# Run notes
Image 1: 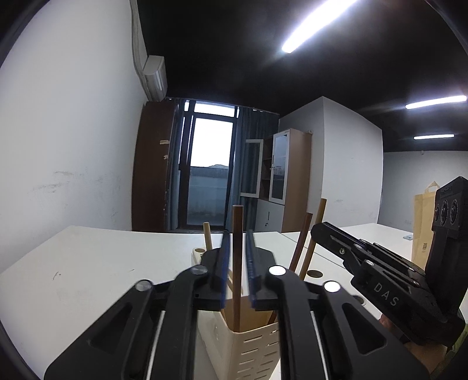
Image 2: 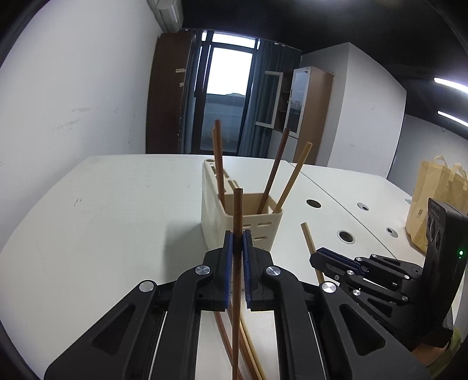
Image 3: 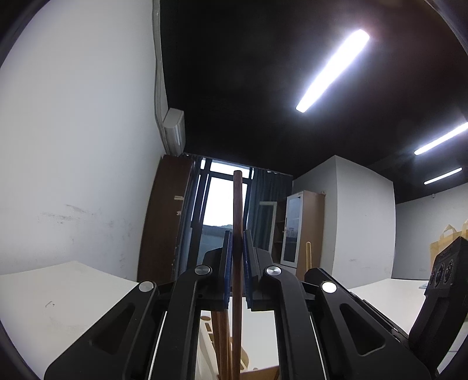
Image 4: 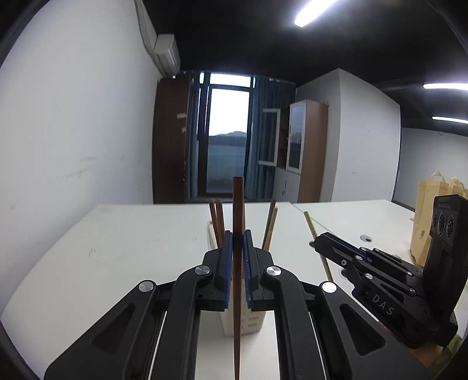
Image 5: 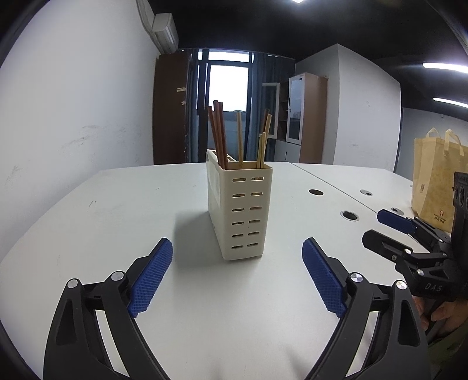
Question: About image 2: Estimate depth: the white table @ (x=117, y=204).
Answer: 0.42 meters from the camera.

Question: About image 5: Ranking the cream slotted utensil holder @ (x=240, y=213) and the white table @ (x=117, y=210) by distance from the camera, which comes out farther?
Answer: The white table is further.

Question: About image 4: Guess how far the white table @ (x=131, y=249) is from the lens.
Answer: I'd say 0.50 meters.

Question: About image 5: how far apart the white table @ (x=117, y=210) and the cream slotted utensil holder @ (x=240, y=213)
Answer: My estimate is 0.38 meters.

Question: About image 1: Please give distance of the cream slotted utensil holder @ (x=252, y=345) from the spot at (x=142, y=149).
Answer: approx 2.28 meters

